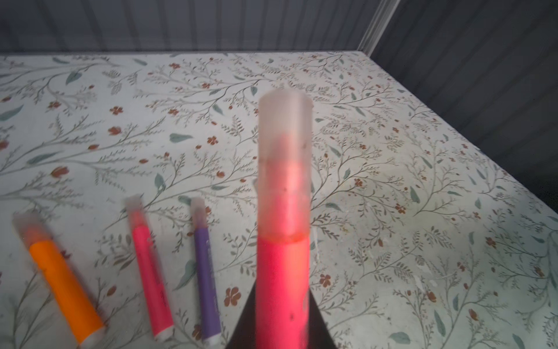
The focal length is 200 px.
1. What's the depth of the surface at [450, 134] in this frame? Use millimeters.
Approx. 496 mm
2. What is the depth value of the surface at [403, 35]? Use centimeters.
Approx. 61.9 cm
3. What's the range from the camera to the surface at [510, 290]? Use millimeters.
Approx. 280 mm
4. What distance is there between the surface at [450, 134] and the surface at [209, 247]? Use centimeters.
Approx. 60.8 cm
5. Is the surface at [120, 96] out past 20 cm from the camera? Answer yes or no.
Yes
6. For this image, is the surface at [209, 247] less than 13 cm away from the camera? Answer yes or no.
No
